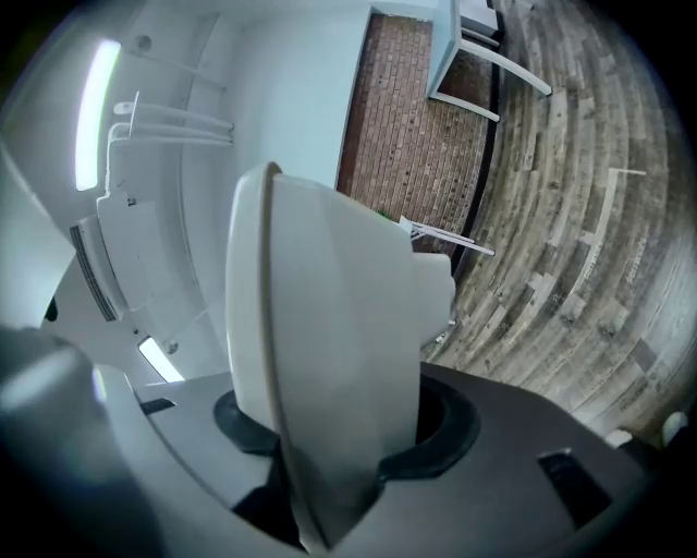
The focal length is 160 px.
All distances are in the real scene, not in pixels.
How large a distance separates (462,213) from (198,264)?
3.19 metres

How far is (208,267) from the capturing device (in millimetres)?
1943

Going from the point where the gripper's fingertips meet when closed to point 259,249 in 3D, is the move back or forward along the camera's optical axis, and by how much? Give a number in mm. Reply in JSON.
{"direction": "back", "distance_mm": 63}

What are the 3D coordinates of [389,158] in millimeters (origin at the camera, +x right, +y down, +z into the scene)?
(395, -1101, 1314)

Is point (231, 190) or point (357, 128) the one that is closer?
point (357, 128)

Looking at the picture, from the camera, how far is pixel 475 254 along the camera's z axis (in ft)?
4.20

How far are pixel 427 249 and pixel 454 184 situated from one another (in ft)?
2.26

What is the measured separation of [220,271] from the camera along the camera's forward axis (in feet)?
7.11

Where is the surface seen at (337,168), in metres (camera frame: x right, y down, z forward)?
(-0.089, -0.988, 1.338)

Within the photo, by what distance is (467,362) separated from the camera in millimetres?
1034

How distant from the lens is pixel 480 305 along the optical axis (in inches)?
42.39

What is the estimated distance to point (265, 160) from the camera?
1.41m

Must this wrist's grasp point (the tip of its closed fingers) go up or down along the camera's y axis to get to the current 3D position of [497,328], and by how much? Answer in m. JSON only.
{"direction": "down", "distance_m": 0.291}

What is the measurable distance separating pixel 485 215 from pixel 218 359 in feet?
14.37

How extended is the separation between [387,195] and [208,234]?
2304mm

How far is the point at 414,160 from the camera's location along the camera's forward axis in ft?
4.17

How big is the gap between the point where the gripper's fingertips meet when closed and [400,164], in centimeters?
170.8

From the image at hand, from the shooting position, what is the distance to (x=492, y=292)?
97.0 cm

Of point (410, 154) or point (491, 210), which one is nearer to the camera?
point (491, 210)

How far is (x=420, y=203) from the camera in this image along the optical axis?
1426 mm

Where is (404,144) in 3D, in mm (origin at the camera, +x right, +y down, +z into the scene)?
(528, -1213, 1222)

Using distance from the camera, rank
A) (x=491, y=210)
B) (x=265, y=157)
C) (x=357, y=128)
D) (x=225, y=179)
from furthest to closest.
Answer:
(x=225, y=179)
(x=265, y=157)
(x=357, y=128)
(x=491, y=210)

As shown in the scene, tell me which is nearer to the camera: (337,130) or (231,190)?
(337,130)

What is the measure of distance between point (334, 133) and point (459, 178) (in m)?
1.21

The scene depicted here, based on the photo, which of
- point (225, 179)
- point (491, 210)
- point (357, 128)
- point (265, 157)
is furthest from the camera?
point (225, 179)

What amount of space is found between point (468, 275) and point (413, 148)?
1.28 meters

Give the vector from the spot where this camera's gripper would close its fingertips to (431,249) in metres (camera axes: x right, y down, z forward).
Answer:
(0.889, -0.343, 1.480)
